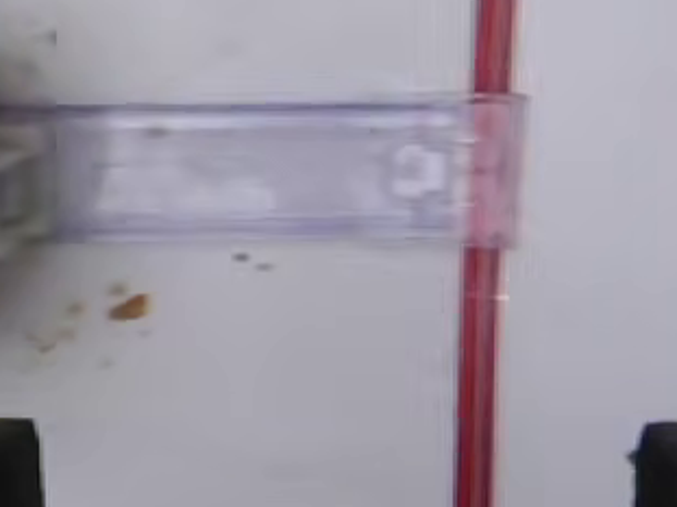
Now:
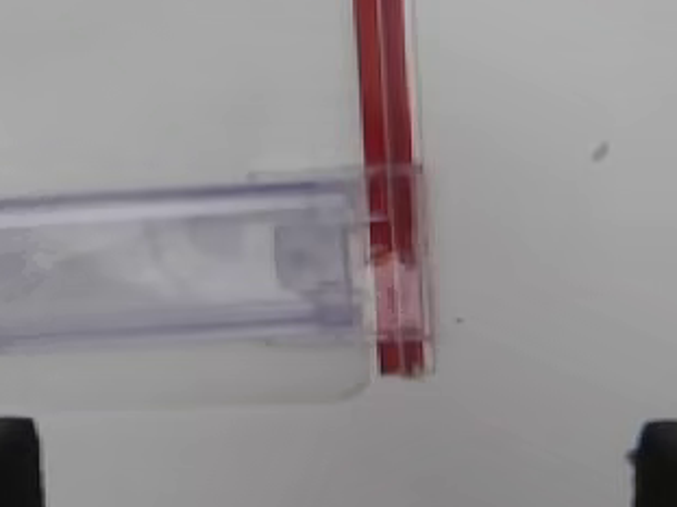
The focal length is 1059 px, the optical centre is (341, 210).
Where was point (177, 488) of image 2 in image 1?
out of view
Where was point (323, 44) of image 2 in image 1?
out of view
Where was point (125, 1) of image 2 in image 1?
[283, 478]
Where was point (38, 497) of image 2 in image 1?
on the gripper
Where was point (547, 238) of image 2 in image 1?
out of view
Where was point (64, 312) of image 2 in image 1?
out of view
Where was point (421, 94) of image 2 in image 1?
out of view
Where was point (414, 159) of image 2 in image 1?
out of view
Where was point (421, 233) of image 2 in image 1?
out of view
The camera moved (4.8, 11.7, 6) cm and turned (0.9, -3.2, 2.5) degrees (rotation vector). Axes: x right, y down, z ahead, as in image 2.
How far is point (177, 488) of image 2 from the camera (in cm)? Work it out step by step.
In image 1: out of view, so can't triangulate
Depth by eye ~ 23.9 cm
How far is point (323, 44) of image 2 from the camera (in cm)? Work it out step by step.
In image 1: out of view, so can't triangulate
Depth by eye ~ 21.8 cm
